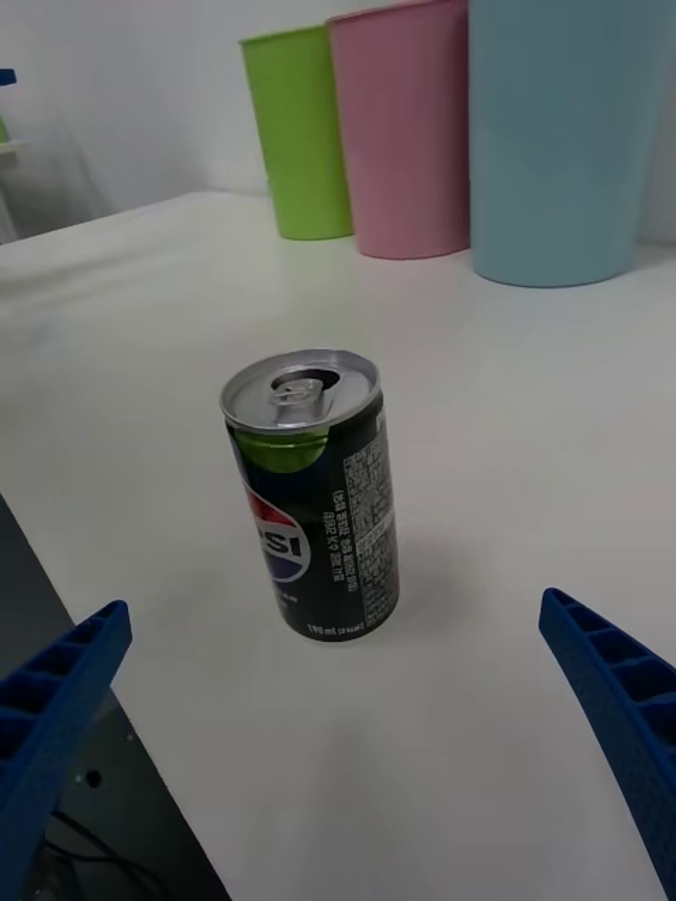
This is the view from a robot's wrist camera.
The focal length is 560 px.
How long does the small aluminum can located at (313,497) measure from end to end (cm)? 11.2 cm
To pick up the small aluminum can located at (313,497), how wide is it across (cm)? 4.9 cm
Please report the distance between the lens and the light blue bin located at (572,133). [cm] 41.5 cm
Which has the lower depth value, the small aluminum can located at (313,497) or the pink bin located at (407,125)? the small aluminum can
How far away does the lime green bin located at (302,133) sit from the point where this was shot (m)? 0.646 m
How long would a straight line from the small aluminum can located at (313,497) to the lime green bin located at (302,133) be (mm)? 616 mm
